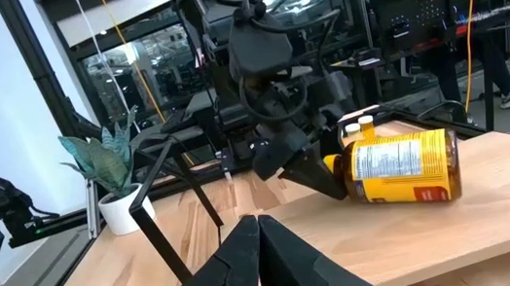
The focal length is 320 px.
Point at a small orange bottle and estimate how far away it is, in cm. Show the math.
Position in the image: (401, 168)
Opposite edges: (388, 137), (396, 202)
Size in pixels = sqrt((396 - 388)**2 + (202 - 137)**2) = 65 px
Physical size ~ 7.0 cm
Distance = focal length * physical size / size in pixels = 320 * 7.0 / 65 = 34.5 cm
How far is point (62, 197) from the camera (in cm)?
297.5
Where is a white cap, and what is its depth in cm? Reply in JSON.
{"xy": [364, 120], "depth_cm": 62.4}
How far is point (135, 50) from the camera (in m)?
3.460
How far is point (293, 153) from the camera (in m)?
0.357
